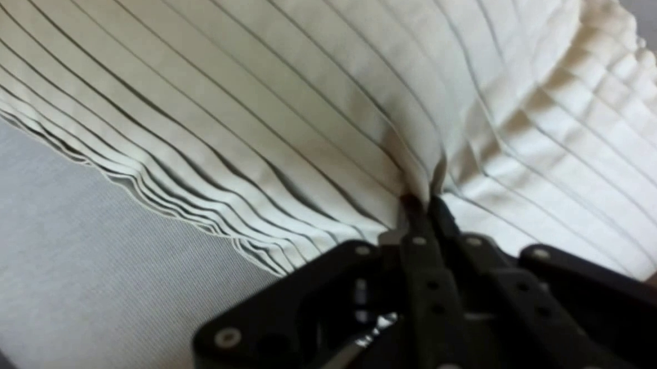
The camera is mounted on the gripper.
Prompt: Straight-line distance, the surface at 518,295 to the surface at 85,240 (mm)? A rough figure will do.
Response: about 382 mm

Prompt: Note to self: check how much farther the surface at 106,353 is from the camera than the surface at 518,295. (Unit: mm) A rough figure will do.
Response: about 302 mm

Prompt: I'd like the distance from the camera to the surface at 569,265. (Unit: mm) A rough figure will do.
Response: about 112 mm

Prompt: how far away is the surface at 106,353 from the surface at 376,318
(Unit: mm) A rough figure will do.
Response: about 372 mm

Prompt: The surface at 494,355 — depth (mm)? A rough figure will do.
Response: about 83 mm

Prompt: Is it the case that the surface at 74,224 lies farther from the camera than the surface at 376,318? Return a boolean.
Response: true

Prompt: Give the depth of the surface at 85,240 relative to the camera. (Unit: mm) A rough figure will do.
Response: about 371 mm

